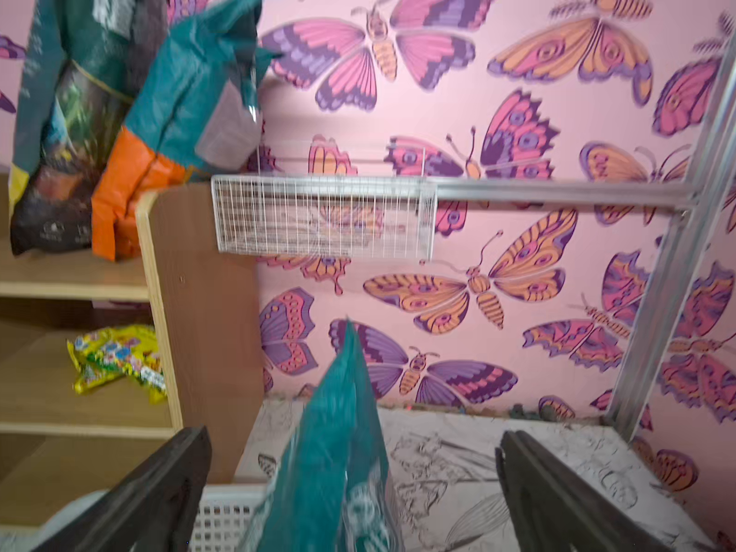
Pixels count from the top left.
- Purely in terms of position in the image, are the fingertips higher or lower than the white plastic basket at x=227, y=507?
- higher
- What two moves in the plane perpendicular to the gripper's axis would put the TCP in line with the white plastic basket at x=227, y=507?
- left 137 millimetres, down 271 millimetres
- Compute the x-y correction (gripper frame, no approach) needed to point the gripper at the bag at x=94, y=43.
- left 235 millimetres, up 134 millimetres
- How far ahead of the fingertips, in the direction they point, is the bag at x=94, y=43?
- 272 millimetres
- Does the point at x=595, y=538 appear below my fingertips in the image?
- yes
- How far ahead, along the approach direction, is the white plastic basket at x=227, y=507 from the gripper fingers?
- 125 millimetres
